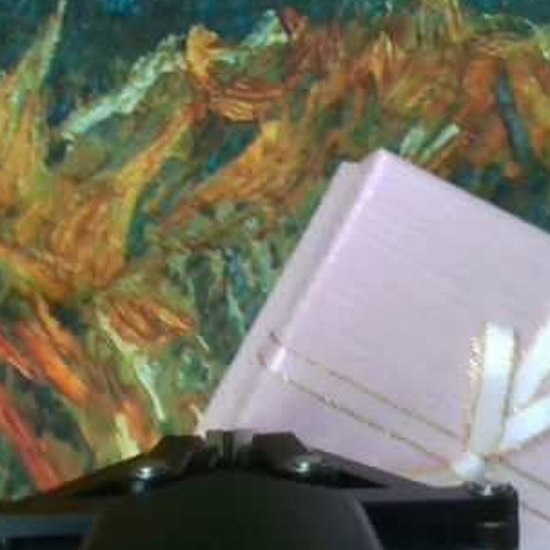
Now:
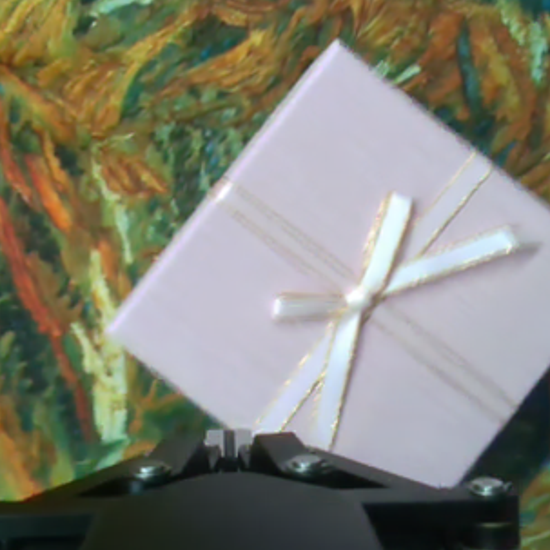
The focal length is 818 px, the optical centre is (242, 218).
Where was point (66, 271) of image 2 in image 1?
[89, 446]
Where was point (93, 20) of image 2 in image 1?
[68, 144]
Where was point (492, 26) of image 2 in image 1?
[533, 63]
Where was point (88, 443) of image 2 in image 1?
out of view
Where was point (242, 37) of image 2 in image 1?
[253, 133]
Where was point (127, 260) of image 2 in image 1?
[160, 417]
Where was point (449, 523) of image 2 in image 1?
on the gripper
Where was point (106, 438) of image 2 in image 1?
out of view
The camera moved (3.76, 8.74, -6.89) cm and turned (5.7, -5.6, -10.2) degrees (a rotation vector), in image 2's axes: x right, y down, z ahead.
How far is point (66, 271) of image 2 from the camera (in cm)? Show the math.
Match in image 1: (89, 446)
Lens distortion: small
With the camera's turn undone = (89, 446) rotated by (-5.7, 5.6, 10.2) degrees = (121, 507)
Shift in y = 507 − 271 = 236 px
Pixels from centre = 507 − 218 = 289 px
Depth = (focal length × move down − pixels from centre × move ahead) / shift = (818 × 8.74 − 289 × (-6.89)) / 236 = (7149.32 − (-1991.21)) / 236 = 9140.53 / 236 = 38.7 cm
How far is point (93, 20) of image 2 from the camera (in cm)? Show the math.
Match in image 1: (68, 144)
Lens distortion: small
With the camera's turn undone = (68, 144) rotated by (-5.7, 5.6, 10.2) degrees = (159, 204)
Shift in y = 204 − 20 = 184 px
Pixels from centre = 204 − 218 = -14 px
Depth = (focal length × move down − pixels from centre × move ahead) / shift = (818 × 8.74 − (-14) × (-6.89)) / 184 = (7149.32 − 96.46) / 184 = 7052.86 / 184 = 38.3 cm
